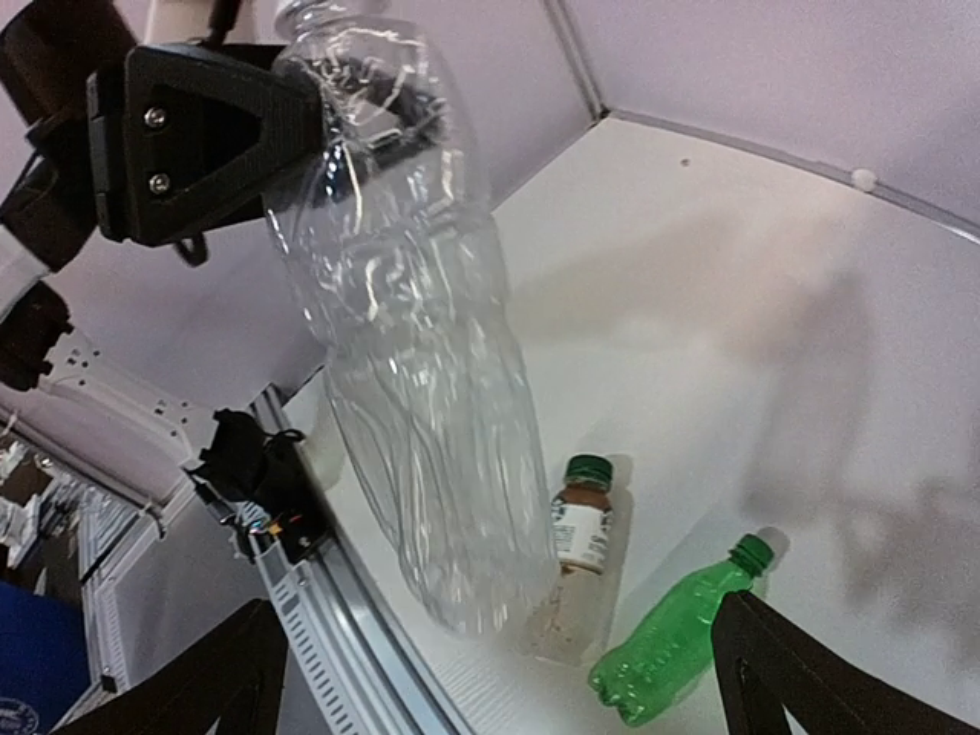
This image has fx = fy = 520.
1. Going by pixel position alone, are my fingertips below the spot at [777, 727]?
Nope.
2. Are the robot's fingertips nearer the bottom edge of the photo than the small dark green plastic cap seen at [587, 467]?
Yep.
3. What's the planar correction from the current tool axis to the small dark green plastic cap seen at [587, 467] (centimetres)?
right 7.9, then down 16.6
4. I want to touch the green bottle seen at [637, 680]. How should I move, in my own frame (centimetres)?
right 9.7, then down 23.1, then forward 12.0
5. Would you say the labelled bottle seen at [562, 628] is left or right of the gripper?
right
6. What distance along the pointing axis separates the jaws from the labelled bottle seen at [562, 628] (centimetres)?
17.2
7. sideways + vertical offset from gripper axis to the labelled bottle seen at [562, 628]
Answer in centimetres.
right 5.1, then down 23.3
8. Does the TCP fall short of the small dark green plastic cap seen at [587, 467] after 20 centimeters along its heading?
Yep.
